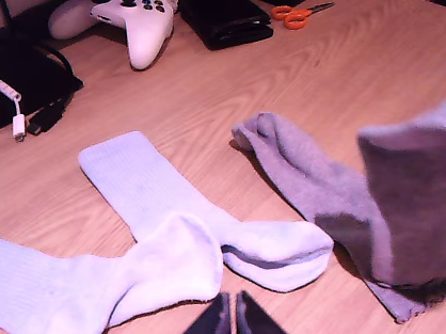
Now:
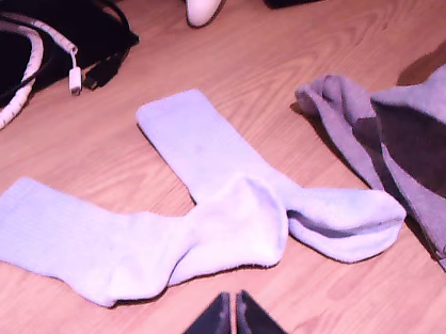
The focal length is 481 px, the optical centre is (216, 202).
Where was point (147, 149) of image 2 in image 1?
[90, 191]
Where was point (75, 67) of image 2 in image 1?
[18, 114]
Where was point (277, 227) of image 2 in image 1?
[213, 262]
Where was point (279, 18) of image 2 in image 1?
[218, 59]
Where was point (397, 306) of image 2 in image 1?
[330, 332]
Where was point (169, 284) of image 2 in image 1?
[109, 325]
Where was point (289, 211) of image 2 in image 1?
[224, 246]
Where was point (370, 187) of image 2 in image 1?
[303, 217]
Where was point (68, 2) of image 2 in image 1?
[13, 50]
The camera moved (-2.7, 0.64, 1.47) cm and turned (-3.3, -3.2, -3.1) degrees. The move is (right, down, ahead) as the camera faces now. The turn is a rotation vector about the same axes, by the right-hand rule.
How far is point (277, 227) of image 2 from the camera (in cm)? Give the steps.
Same point in image 1: (213, 262)
Lens distortion: small
Without the rotation = (213, 262) rotated by (3.3, 3.2, 3.1) degrees = (237, 235)
Disparity in x = 237 - 277 = -40 px
Pixels from centre = 237 - 216 = 21 px
Depth = (focal length * move right - pixels from centre * move ahead) / disparity = (481 * (-2.7) - 21 * 1.47) / (-40) = (-1298.7 - 30.87) / (-40) = -1329.57 / (-40) = 33.2 cm
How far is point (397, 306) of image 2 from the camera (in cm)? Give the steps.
Same point in image 1: (330, 332)
Lens distortion: small
Without the rotation = (330, 332) rotated by (3.3, 3.2, 3.1) degrees = (350, 311)
Disparity in x = 350 - 397 = -47 px
Pixels from centre = 350 - 216 = 134 px
Depth = (focal length * move right - pixels from centre * move ahead) / disparity = (481 * (-2.7) - 134 * 1.47) / (-47) = (-1298.7 - 196.98) / (-47) = -1495.68 / (-47) = 31.8 cm
